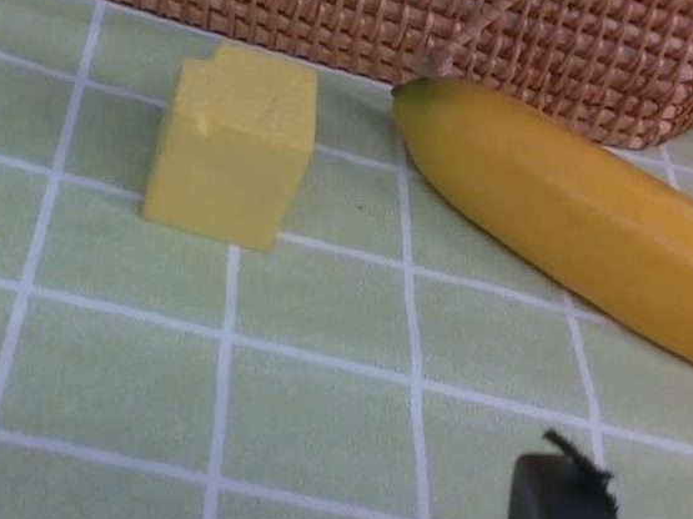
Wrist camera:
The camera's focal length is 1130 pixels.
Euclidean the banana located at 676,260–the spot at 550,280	1.8 inches
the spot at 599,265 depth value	11.9 inches
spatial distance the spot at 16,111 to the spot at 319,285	3.6 inches
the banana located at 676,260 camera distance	11.5 inches
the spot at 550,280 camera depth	13.0 inches
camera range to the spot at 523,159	11.7 inches
